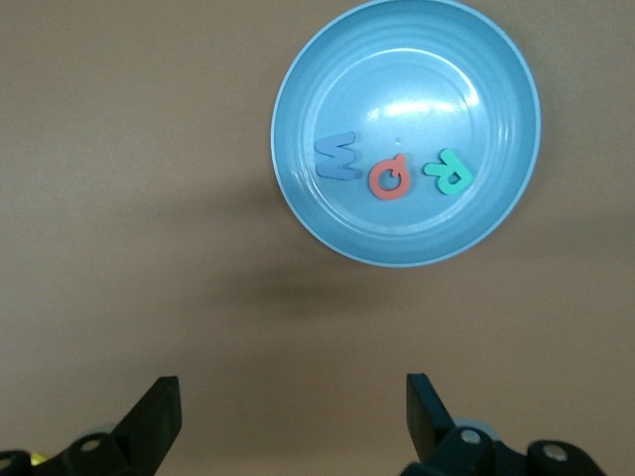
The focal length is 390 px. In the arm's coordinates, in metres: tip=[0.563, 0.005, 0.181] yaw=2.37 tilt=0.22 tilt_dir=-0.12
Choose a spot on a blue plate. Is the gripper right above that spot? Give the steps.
Blue plate: at (407, 123)
Going straight down, the gripper lands at: (341, 256)
Error right in the picture ≈ 0.052 m
Error up in the picture ≈ 0.112 m
Picture right, in the arm's axes = (cos(yaw), sin(yaw)) = (cos(2.37), sin(2.37)) = (-0.717, 0.697)
Picture up, in the arm's axes = (-sin(yaw), cos(yaw)) = (-0.697, -0.717)
Move = error right · picture right + error up · picture up = 0.052 · (-0.717, 0.697) + 0.112 · (-0.697, -0.717) = (-0.115, -0.044) m
Goal = tip + move = (0.563, 0.005) + (-0.115, -0.044) = (0.448, -0.039) m
Distance to move = √((-0.115)² + (-0.044)²) = 0.123 m
Lined up (within 0.02 m)? 0.123 ≥ 0.02, so no
